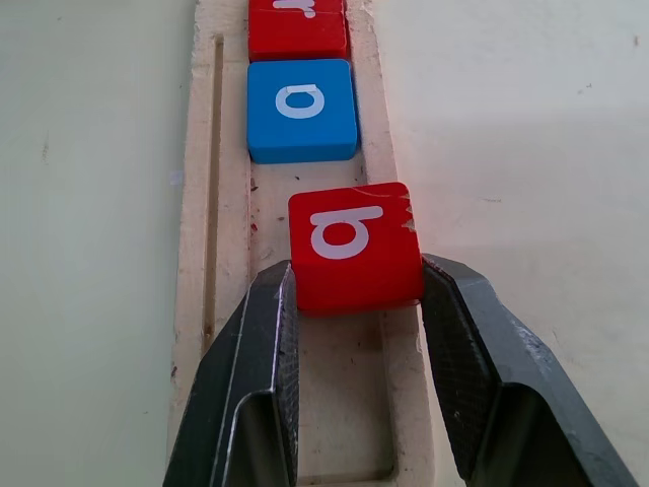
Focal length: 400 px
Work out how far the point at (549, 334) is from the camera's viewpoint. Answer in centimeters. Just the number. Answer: 10.3
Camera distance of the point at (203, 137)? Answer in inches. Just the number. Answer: 4.6
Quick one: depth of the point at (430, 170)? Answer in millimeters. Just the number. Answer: 118
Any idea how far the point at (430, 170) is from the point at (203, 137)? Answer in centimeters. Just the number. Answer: 6.8
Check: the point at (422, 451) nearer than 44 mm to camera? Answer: nope
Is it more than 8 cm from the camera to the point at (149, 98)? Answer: yep
